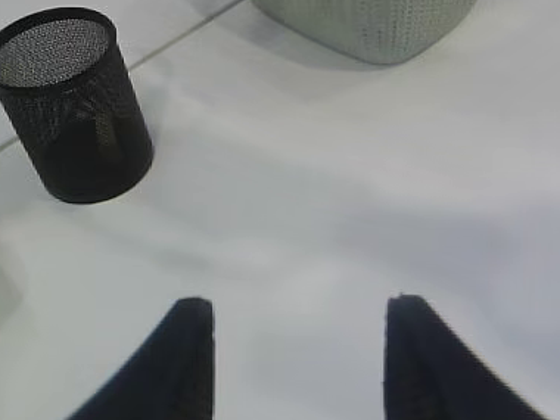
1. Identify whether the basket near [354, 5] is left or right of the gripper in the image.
Should be right.
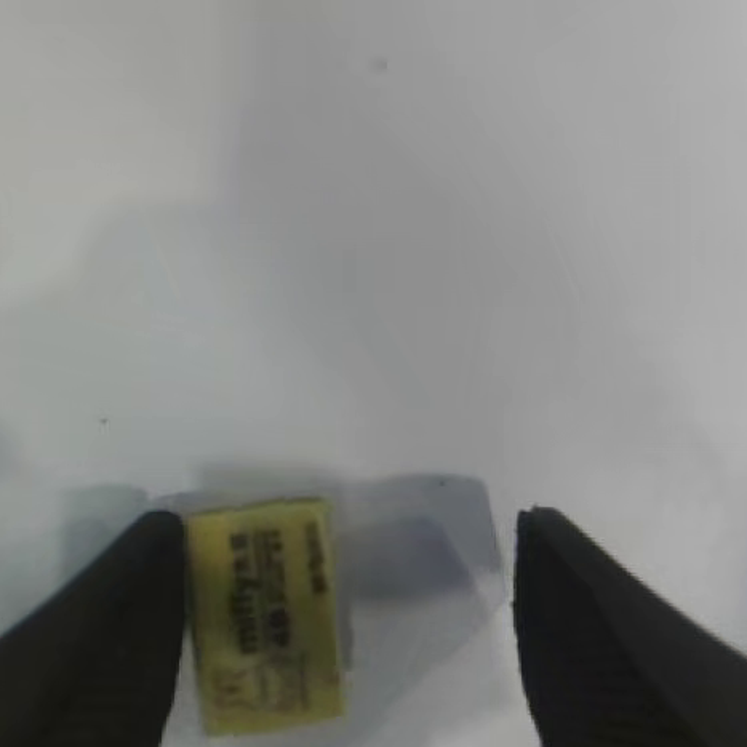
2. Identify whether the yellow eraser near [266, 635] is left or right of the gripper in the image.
Should be left.
